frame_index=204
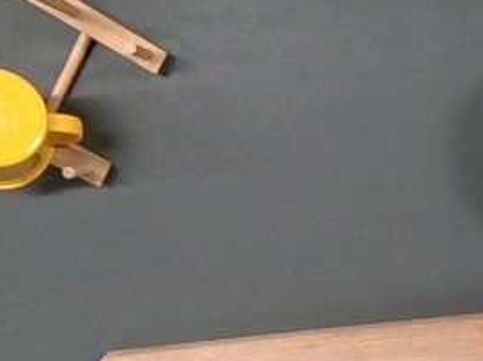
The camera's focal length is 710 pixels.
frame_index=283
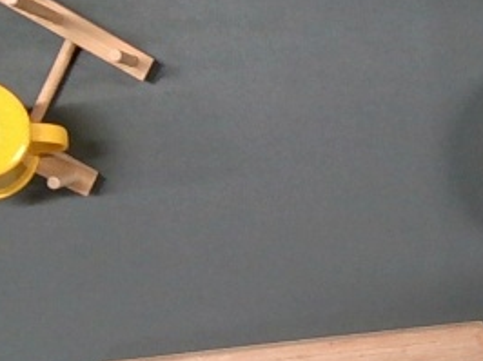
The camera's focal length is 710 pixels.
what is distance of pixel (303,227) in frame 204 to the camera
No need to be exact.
58 centimeters
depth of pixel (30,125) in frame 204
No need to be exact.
51 centimeters
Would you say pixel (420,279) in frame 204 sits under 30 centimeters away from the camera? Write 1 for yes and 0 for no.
0
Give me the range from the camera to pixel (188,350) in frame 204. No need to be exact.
59 centimeters
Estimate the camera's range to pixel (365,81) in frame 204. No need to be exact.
56 centimeters
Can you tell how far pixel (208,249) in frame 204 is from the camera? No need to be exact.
60 centimeters
